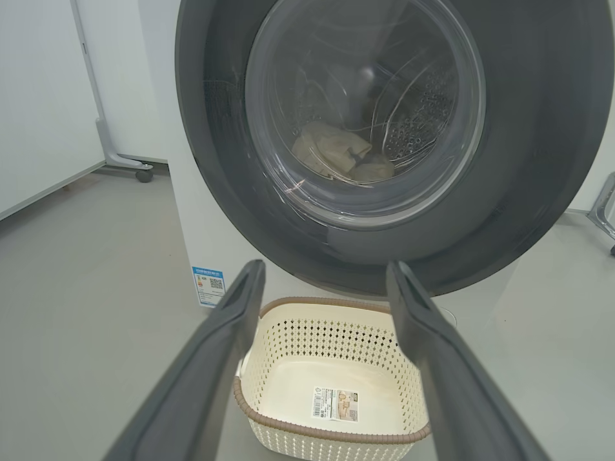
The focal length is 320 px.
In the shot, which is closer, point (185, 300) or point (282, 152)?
point (282, 152)

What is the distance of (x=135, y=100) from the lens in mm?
1243

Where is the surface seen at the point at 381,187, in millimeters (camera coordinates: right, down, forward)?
(117, -67, 496)

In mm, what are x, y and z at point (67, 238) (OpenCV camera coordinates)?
(-737, 26, 990)

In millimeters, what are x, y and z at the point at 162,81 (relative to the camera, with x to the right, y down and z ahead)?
(-207, -213, 451)

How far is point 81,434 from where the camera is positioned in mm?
522

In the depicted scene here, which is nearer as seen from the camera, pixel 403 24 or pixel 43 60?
pixel 403 24

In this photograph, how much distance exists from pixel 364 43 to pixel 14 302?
0.95 metres

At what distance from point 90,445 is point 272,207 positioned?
47.9cm

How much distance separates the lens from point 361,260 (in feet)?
1.61

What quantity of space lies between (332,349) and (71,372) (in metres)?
0.50

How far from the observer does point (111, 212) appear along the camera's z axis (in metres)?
1.13

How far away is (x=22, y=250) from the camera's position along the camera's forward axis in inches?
36.93

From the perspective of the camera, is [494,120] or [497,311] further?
[497,311]

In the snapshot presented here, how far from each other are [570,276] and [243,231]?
96.8cm

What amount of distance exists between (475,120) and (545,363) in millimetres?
564

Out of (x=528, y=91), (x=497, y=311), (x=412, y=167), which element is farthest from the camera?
(x=497, y=311)

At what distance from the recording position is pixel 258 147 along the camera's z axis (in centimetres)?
48.1

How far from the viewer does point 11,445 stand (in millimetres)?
503

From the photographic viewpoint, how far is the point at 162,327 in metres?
0.71

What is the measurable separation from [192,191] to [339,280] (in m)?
0.29

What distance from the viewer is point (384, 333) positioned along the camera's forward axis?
583 mm

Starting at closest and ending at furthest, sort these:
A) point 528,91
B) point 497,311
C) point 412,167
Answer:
point 528,91
point 412,167
point 497,311
